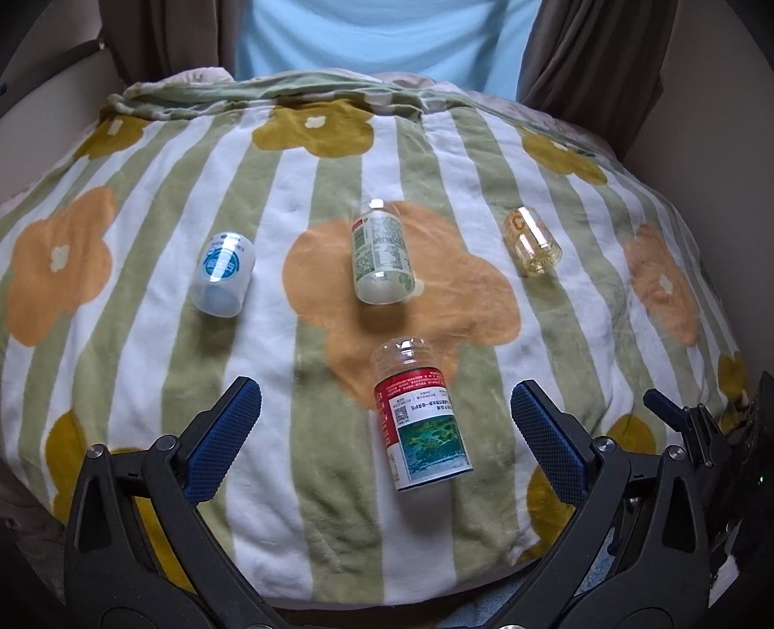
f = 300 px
(1) In the camera image, which one lacks the other on its right side: the white-and-blue cup at (220, 274) or the green-labelled cup at (381, 253)?
Solution: The green-labelled cup.
(2) If you kept only the pixel columns with index below width / 2, would the white-and-blue cup at (220, 274) still be visible?
Solution: Yes.
(3) If the photo were a map with north at the top, would the green-labelled cup at (381, 253) be south of the red-labelled cup at (419, 414)?
Solution: No.
(4) To make the yellowish cup at (530, 233) bump the green-labelled cup at (381, 253) by a sideways shove, should the shove go leftward or rightward, as the camera sees it?
Solution: Leftward.
